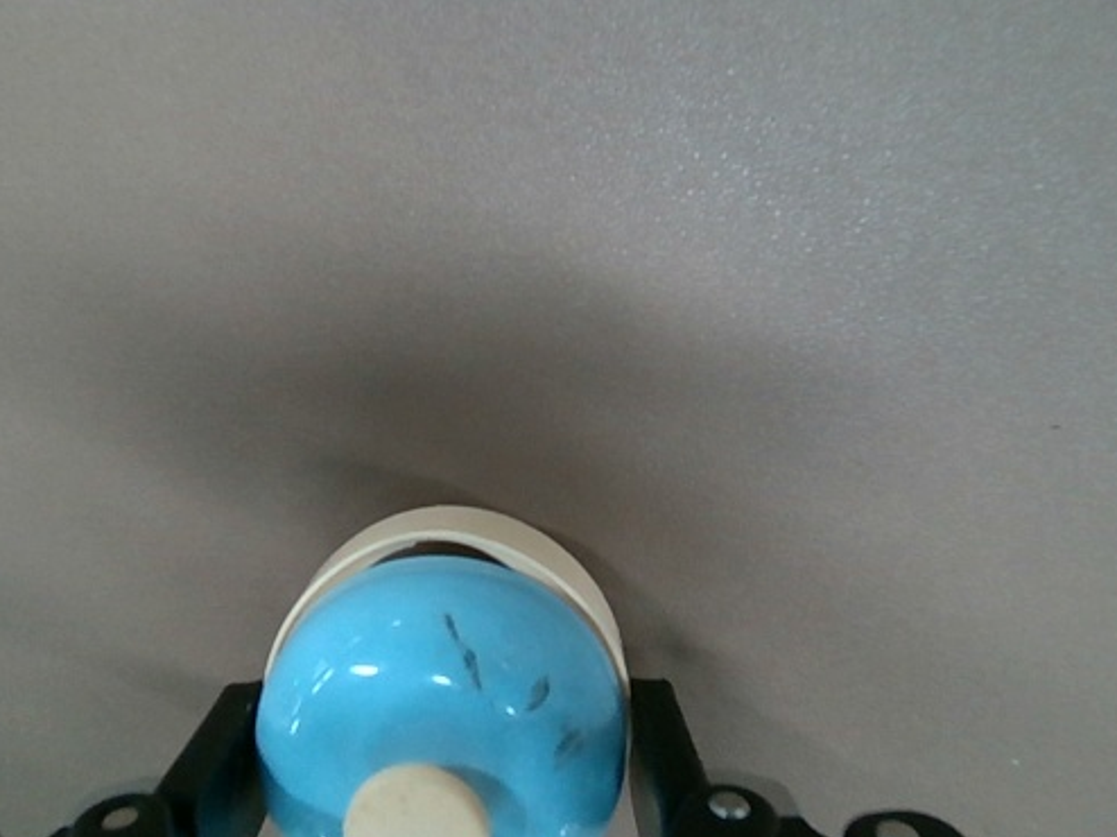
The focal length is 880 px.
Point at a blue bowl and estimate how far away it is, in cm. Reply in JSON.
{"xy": [446, 666], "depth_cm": 11.8}
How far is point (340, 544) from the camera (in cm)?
16.6
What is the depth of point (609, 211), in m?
0.15
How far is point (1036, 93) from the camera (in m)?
0.14
